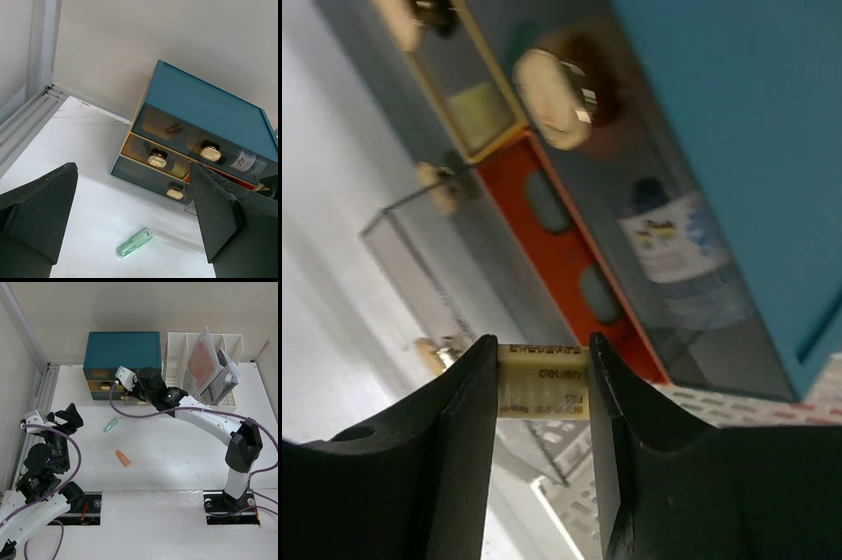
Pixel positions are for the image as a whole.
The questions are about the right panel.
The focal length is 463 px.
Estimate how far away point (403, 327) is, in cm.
33.9
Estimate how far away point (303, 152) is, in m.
0.31
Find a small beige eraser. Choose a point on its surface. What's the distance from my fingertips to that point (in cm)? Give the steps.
Where the fingertips would meet: pixel (544, 343), depth ≈ 14.9 cm
Small beige eraser: pixel (544, 380), depth ≈ 12.5 cm
Forward = object depth - fingertip depth = 12.5 - 14.9 = -2.4 cm
Right of the fingertips ≈ 0.1 cm
Down from the fingertips ≈ 0.7 cm
Distance = √(forward² + right² + down²) = √((-2.4)² + 0.1² + 0.7²) = 2.5 cm
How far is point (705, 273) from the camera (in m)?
0.20
